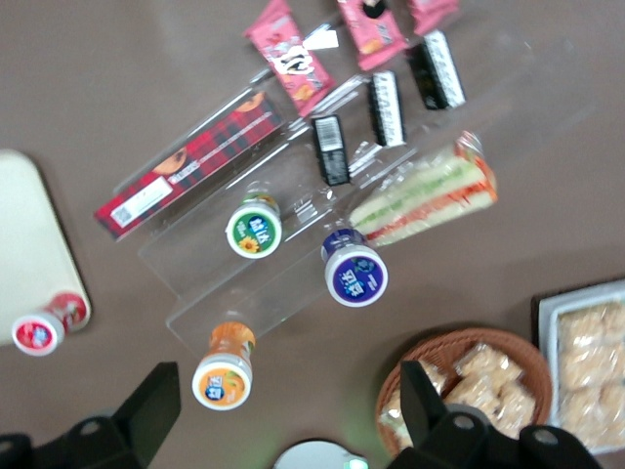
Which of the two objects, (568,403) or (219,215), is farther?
(568,403)

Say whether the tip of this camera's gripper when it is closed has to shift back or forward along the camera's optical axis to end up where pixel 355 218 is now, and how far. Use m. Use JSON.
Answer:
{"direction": "forward", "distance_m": 0.234}

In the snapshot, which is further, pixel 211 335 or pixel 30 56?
pixel 30 56

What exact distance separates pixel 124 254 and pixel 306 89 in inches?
13.84

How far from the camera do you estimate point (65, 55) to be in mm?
469

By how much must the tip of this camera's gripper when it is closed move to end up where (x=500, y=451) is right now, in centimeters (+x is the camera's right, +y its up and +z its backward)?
(5.4, 0.1, 6.4)

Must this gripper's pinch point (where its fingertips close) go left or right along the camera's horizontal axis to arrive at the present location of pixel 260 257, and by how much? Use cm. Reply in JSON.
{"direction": "left", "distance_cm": 4.8}

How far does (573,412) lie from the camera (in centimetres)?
61.8

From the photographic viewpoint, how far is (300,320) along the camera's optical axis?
600 mm

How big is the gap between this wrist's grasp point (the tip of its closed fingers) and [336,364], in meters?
0.502

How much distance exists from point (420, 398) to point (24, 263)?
2.041ft

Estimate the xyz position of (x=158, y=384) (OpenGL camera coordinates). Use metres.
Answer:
(-0.052, -0.049, -0.123)

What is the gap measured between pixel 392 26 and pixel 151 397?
44.6 cm

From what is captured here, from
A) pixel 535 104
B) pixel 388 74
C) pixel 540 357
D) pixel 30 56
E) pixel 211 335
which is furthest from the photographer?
pixel 540 357

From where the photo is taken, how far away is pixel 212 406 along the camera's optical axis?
35.9 cm

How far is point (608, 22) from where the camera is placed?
0.505 meters

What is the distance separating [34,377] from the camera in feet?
1.947

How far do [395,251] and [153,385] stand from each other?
0.489 m

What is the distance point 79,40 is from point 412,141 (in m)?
0.451

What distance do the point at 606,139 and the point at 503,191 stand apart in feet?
0.550

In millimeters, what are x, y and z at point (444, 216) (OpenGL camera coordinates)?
(110, 16, -324)

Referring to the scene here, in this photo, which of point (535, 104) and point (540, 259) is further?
point (540, 259)

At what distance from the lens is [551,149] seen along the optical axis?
550 mm

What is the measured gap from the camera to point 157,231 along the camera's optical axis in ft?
1.700

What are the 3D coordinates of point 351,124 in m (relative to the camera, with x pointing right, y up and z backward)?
(0.047, 0.151, -0.515)

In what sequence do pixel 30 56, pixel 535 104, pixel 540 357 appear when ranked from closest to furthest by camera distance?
pixel 30 56 → pixel 535 104 → pixel 540 357

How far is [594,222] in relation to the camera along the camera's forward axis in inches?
23.15
